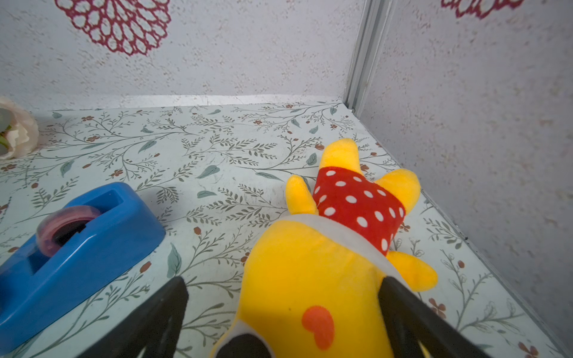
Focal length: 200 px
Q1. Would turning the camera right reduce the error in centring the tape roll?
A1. No

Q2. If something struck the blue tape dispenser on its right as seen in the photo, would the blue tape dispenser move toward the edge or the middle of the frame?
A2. The edge

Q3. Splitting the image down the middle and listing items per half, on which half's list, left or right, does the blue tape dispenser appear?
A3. Left

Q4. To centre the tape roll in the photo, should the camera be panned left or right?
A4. Left

